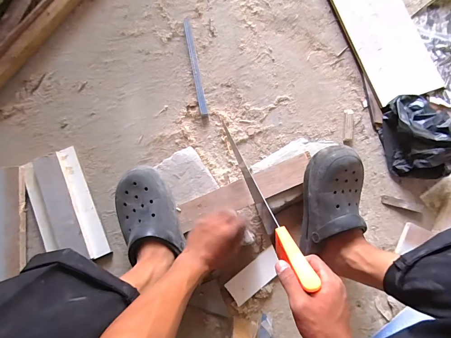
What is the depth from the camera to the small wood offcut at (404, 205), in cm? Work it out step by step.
Edges: (380, 198), (423, 209)
Real size across the line of sight ≈ 10.2 cm
Size in pixels = √((423 - 380)² + (209 - 198)²) = 44 px
Focal length ≈ 280 px
Distance = focal length × real size / size in pixels = 280 × 10.2 / 44 = 64.9 cm
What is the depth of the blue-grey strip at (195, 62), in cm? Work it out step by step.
Edges: (185, 19), (205, 116)
Real size across the line of sight ≈ 25.2 cm
Size in pixels = √((205 - 185)² + (116 - 19)²) = 99 px
Distance = focal length × real size / size in pixels = 280 × 25.2 / 99 = 71.3 cm
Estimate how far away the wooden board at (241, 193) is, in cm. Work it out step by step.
Edges: (180, 221), (304, 168)
Real size across the line of sight ≈ 28.3 cm
Size in pixels = √((304 - 180)² + (221 - 168)²) = 135 px
Distance = focal length × real size / size in pixels = 280 × 28.3 / 135 = 58.7 cm
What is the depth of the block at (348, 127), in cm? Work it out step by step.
Edges: (349, 109), (347, 141)
Real size across the line of sight ≈ 7.8 cm
Size in pixels = √((349 - 347)² + (141 - 109)²) = 32 px
Distance = focal length × real size / size in pixels = 280 × 7.8 / 32 = 68.2 cm
